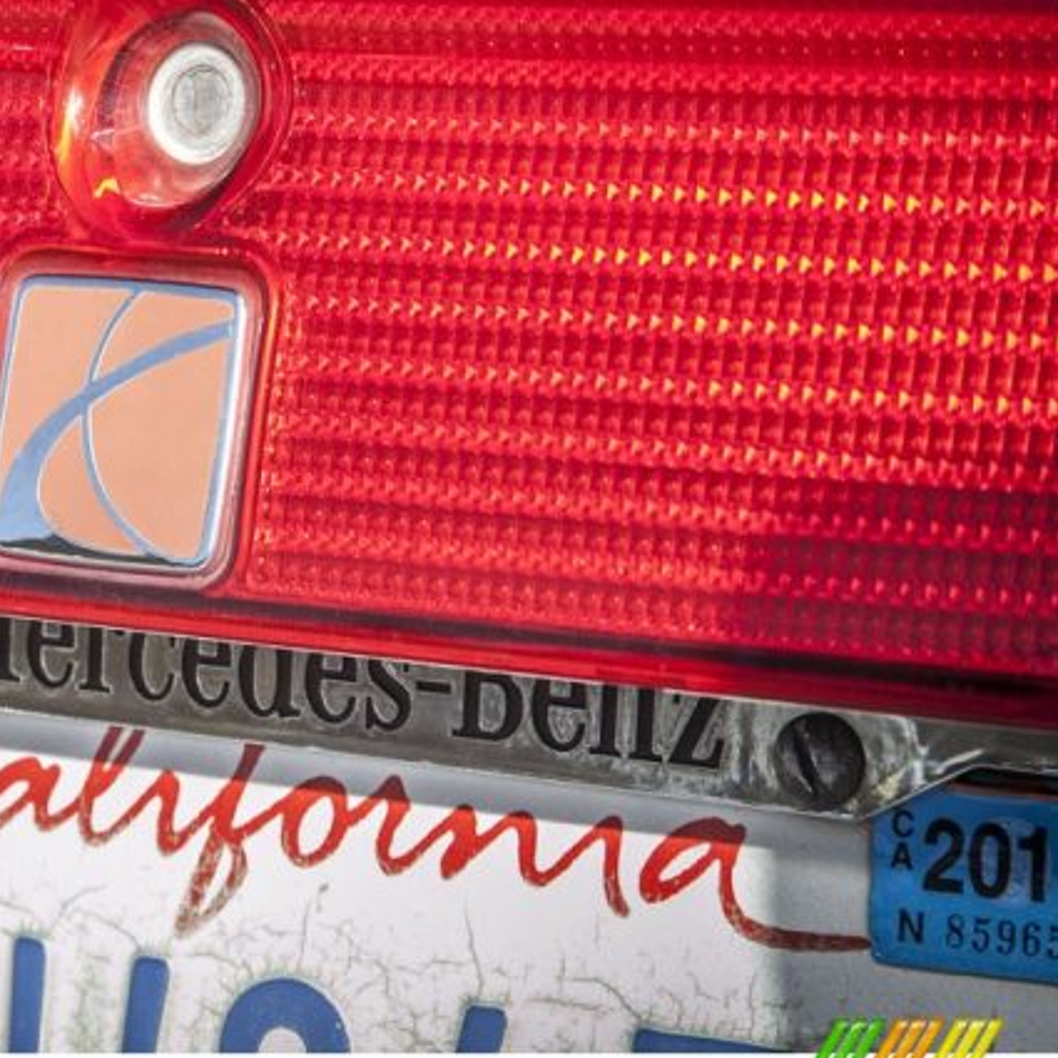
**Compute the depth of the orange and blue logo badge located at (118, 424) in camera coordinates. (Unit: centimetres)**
approximately 64.1cm

